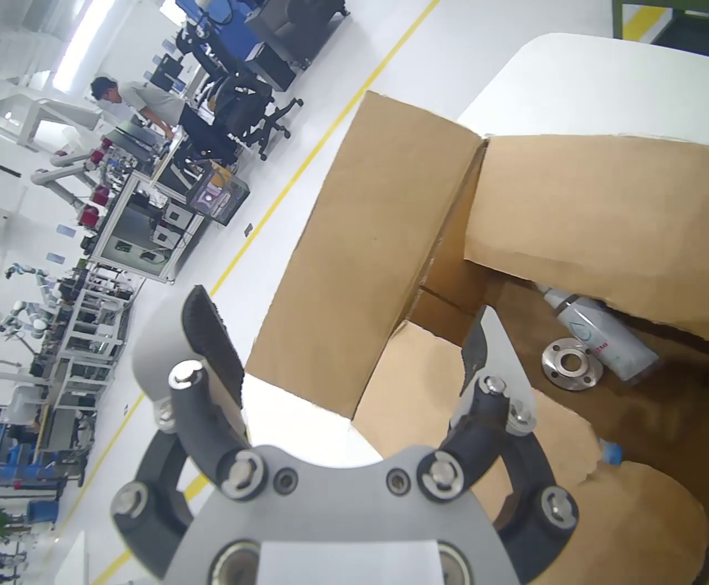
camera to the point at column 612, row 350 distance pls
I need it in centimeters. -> The estimated depth of the point at column 612, row 350 from the camera is 24.1 cm.
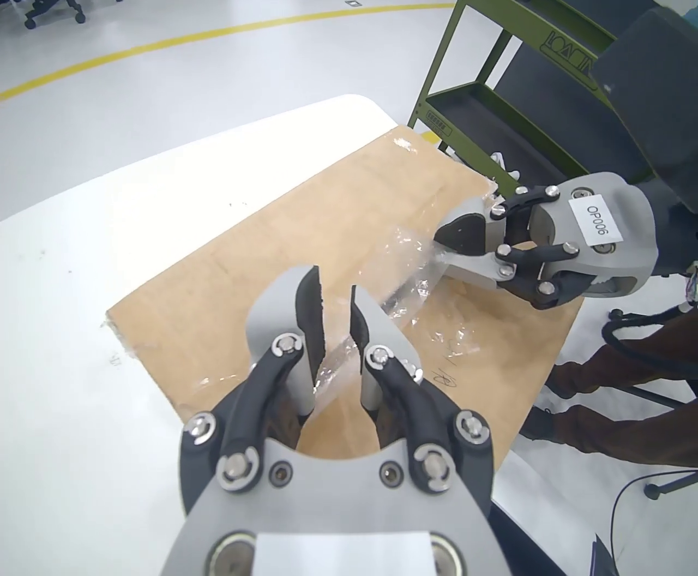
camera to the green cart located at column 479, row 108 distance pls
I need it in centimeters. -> The estimated depth of the green cart located at column 479, row 108 from the camera is 95.6 cm.
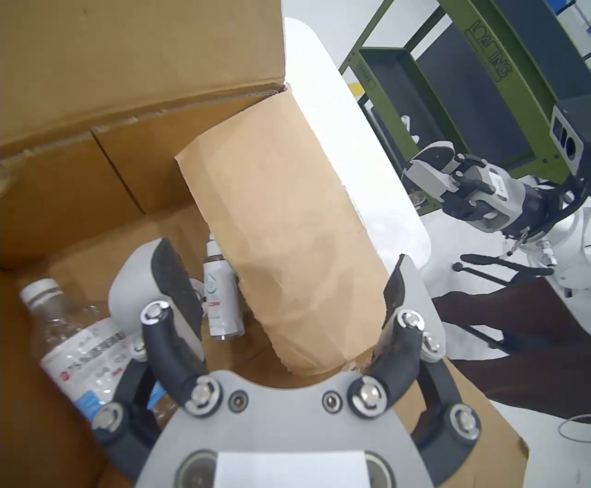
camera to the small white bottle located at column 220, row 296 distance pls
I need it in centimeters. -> The estimated depth of the small white bottle located at column 220, row 296 from the camera is 25.3 cm.
